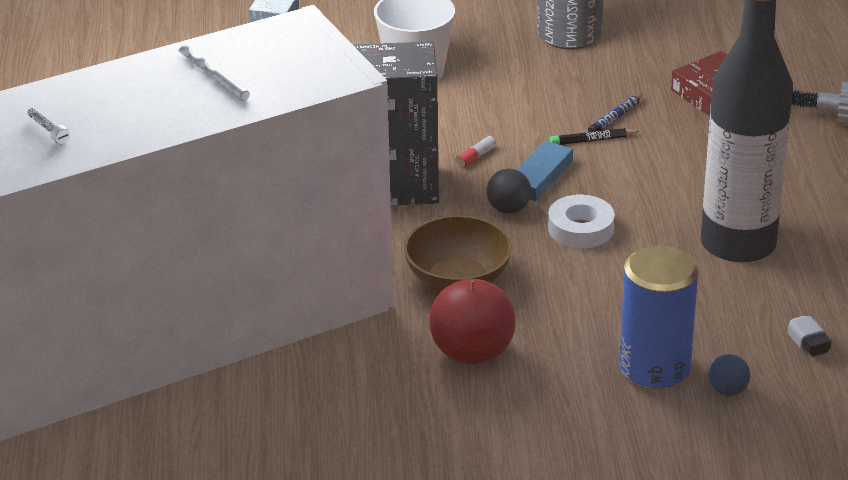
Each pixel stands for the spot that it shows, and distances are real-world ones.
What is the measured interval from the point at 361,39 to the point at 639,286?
686mm

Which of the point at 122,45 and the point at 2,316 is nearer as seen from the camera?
the point at 2,316

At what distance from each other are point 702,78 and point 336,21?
44.5 centimetres

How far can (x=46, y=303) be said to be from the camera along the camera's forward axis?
1872 mm

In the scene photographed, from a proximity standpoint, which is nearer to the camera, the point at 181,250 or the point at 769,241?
the point at 181,250

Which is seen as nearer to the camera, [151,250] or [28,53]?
[151,250]

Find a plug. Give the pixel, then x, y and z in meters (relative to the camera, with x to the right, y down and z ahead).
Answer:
[809, 335], at (0.360, 0.089, 2.007)

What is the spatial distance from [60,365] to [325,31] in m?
0.392

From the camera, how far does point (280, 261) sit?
197.5cm

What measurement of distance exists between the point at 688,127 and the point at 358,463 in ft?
2.075

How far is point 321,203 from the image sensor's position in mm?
1961

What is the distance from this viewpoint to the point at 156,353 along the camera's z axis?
1.962 meters

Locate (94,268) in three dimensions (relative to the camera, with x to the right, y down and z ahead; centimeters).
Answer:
(-28.8, 2.5, 187.6)

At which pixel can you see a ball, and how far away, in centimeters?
(508, 190), 216.9 centimeters

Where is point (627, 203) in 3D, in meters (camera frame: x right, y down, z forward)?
(0.210, -0.038, 2.211)

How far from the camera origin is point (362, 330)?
6.724 feet

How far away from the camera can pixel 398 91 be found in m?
2.131

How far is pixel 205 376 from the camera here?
6.555 feet

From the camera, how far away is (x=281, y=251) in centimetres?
196.9
